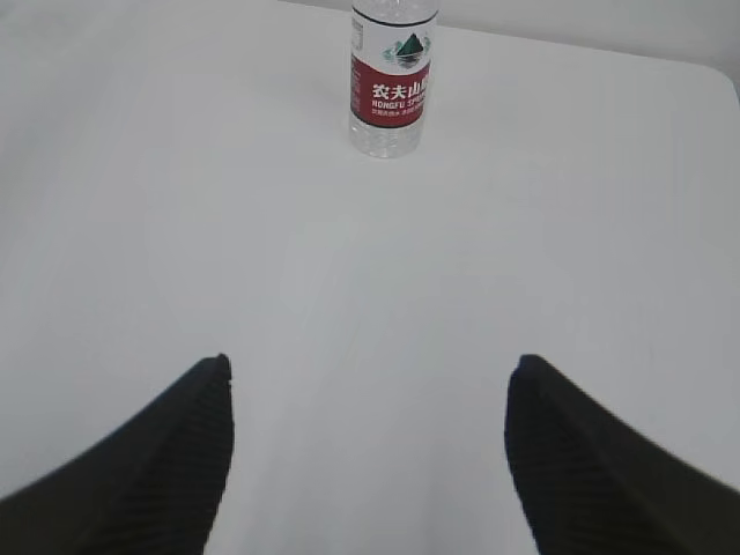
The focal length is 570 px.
> Could you tell me how far apart point (400, 31) and point (323, 310) really are?
8.0 inches.
> What distance is there between point (436, 224) and point (630, 37)?
14.1 inches.
> Is point (630, 37) located more distant from the camera compared to point (497, 119)? Yes or no?
Yes.
> camera to point (168, 411) distance pls
3.6 inches.
> What's the range from the camera to point (323, 310)?
15.4 inches.
> Where along the depth axis is point (436, 224), counting from the camera?
17.6 inches.
> how far apart point (168, 411) and point (592, 306)
14.4 inches.
